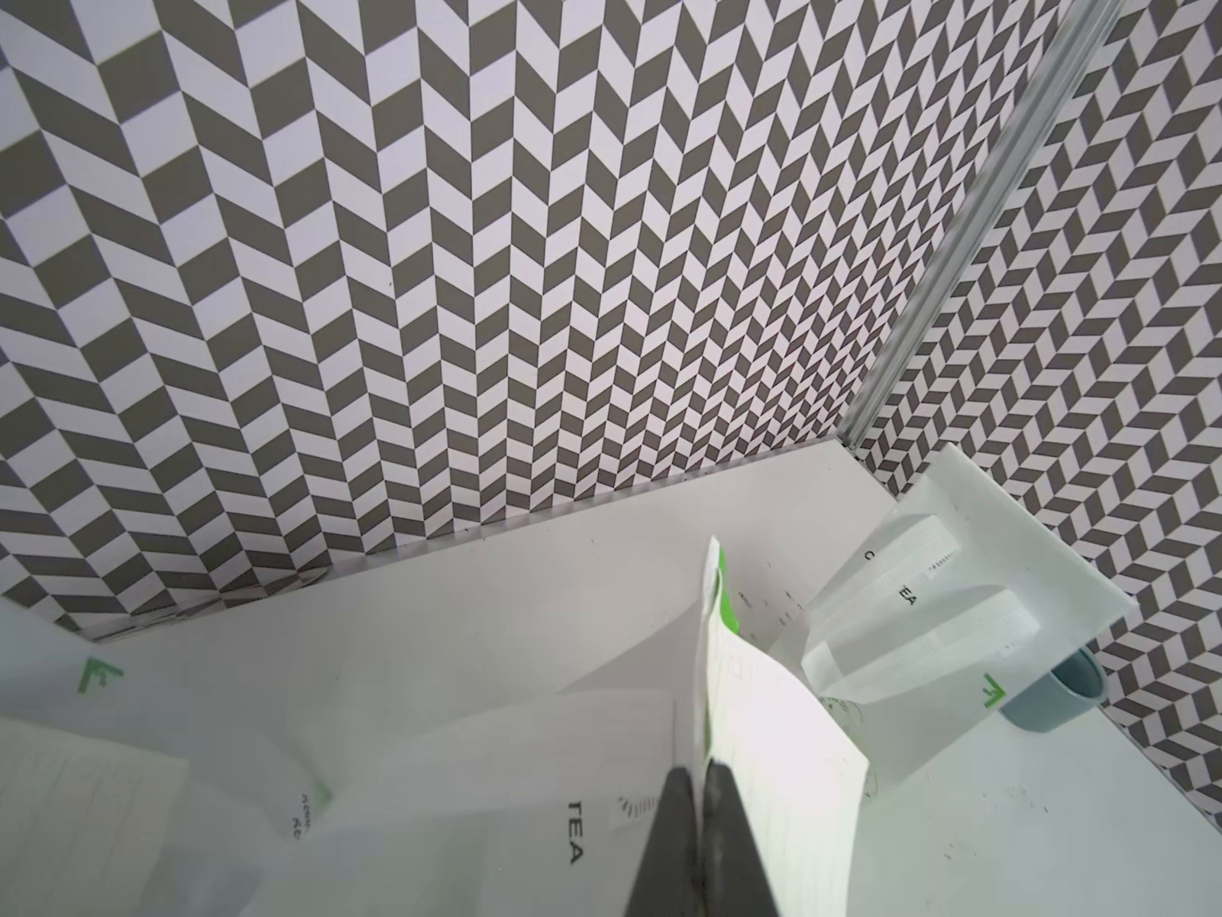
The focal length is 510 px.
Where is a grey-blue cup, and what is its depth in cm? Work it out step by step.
Pixel: (1074, 689)
Endpoints: (1017, 726), (1101, 668)
Size in pixels = √((1101 − 1017)² + (726 − 668)²) = 102 px
Physical size ≈ 9.3 cm
Depth = focal length × physical size / size in pixels = 510 × 9.3 / 102 = 46.5 cm
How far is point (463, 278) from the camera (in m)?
0.34
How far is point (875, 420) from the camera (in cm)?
77.4
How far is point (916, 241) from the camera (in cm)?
58.6
